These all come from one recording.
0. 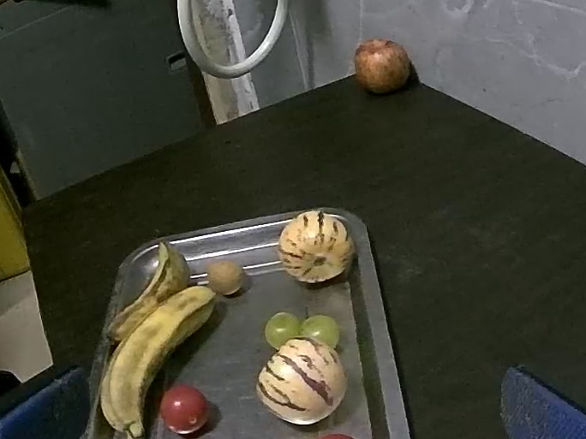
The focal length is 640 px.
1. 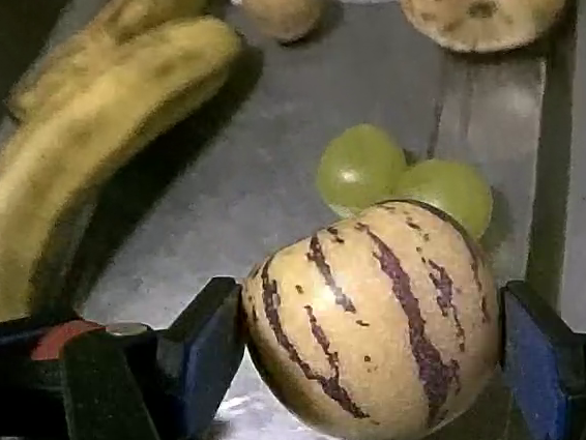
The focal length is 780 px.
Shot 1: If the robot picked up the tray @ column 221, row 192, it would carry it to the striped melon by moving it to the right in the frame.
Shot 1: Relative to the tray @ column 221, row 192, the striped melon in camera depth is closer.
